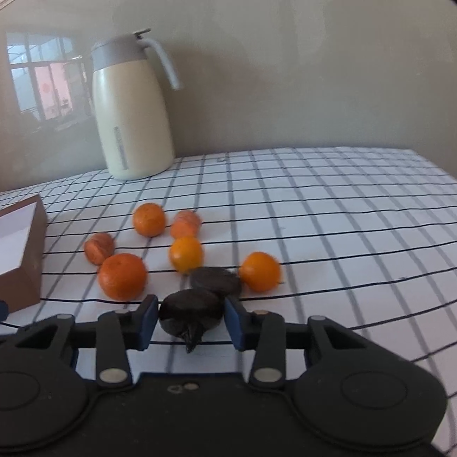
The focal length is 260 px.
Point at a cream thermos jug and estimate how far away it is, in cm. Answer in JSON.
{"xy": [132, 121], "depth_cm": 39.7}
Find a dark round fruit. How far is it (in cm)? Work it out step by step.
Position in the image: (216, 280)
Endpoints: (191, 271), (241, 290)
Apparent span = √((241 - 191)² + (290 - 271)²) = 53 px
True span ≈ 4.0 cm
Distance from the camera = focal length · true span / apparent span = 260 · 4.0 / 53 = 19.6 cm
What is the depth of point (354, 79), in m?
0.398
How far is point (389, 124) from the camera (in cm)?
43.1
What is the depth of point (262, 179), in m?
0.383
